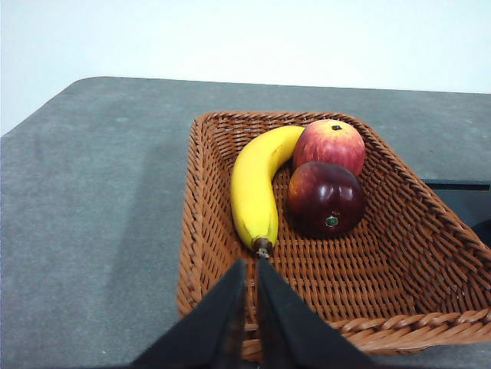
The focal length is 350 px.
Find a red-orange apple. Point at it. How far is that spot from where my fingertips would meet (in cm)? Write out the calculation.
Where the fingertips would meet: at (253, 268), depth ~ 12.3 cm
Red-orange apple: at (331, 143), depth ~ 32.3 cm
Forward = object depth - fingertip depth = 32.3 - 12.3 = 20.0 cm
Right of the fingertips ~ 7.3 cm
Down from the fingertips ~ -6.8 cm
Total distance = sqrt(forward**2 + right**2 + down**2) = sqrt(20.0**2 + 7.3**2 + (-6.8)**2) = 22.4 cm
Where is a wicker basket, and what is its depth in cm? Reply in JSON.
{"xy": [206, 230], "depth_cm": 23.8}
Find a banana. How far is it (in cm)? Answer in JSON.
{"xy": [258, 185], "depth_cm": 29.5}
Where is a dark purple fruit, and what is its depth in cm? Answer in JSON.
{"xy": [325, 199], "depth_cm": 27.4}
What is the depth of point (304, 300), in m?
0.25
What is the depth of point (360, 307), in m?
0.24
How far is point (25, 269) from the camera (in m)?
0.27
